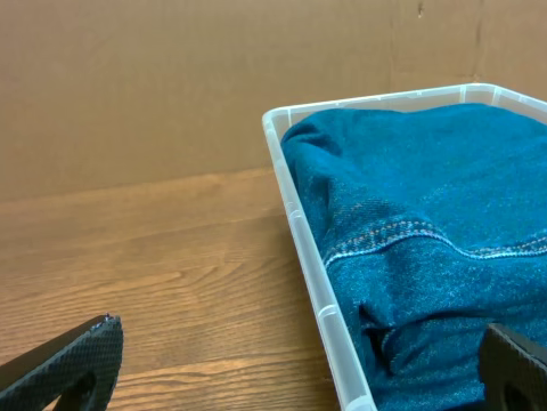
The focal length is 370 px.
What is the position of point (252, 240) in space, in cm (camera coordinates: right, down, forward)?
(-2.4, 4.1, 44.0)

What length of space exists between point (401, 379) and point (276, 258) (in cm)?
24.2

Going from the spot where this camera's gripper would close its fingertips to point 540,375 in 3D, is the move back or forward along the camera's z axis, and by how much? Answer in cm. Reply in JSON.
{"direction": "back", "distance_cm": 2.7}

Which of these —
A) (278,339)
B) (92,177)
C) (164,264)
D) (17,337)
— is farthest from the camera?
(92,177)

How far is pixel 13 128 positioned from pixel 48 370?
2.050 ft

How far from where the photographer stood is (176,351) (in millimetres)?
312

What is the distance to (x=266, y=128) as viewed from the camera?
37.2cm

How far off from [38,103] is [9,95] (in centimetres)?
3.7

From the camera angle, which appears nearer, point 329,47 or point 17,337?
point 17,337

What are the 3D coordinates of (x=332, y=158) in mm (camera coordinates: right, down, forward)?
(48, -38, 298)

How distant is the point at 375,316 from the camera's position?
0.15 metres

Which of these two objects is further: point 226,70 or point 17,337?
point 226,70

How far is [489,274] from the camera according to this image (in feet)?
0.49

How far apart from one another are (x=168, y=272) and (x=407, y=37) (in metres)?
0.48

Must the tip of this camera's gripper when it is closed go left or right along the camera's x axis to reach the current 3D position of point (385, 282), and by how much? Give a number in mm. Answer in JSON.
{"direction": "right", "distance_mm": 44}

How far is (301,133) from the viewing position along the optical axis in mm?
336

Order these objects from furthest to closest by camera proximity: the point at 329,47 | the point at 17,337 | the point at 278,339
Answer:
the point at 329,47, the point at 17,337, the point at 278,339

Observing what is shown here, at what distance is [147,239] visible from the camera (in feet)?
1.55

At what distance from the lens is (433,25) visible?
0.55 metres

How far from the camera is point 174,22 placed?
20.54 inches

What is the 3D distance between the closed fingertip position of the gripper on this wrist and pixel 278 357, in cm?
21.6

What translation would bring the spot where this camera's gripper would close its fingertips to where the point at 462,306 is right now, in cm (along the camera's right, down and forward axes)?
(7.1, 0.7, 5.0)

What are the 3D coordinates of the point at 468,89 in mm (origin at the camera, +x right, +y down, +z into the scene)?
(228, -135, 415)

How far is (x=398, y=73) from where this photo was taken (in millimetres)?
577

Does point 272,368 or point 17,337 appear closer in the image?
point 272,368

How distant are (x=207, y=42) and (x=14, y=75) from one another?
10.79 inches

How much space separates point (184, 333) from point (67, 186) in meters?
0.41
